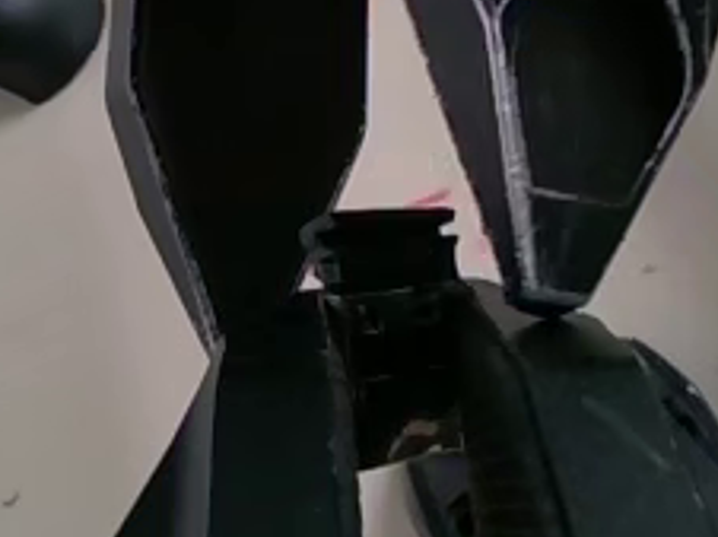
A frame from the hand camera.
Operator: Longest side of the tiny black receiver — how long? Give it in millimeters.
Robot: 12 mm
